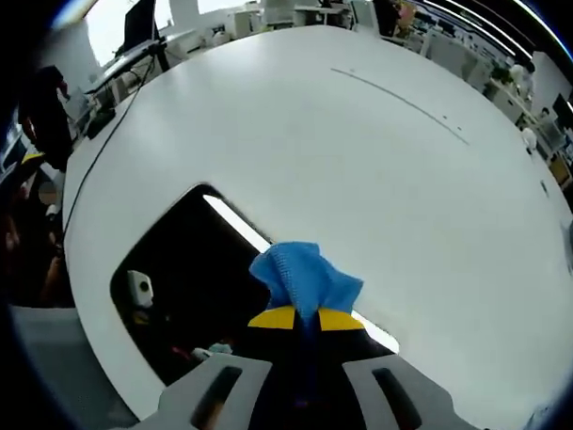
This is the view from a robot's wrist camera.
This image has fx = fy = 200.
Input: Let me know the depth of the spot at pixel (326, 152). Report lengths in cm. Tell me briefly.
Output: Around 19.5 cm.
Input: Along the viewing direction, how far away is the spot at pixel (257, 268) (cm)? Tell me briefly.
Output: 12.4 cm from the camera.
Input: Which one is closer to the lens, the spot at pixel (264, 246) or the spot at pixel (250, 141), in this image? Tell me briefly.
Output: The nearer one is the spot at pixel (264, 246).
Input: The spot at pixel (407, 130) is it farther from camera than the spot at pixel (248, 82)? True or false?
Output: False.
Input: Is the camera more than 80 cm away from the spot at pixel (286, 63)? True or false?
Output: False.
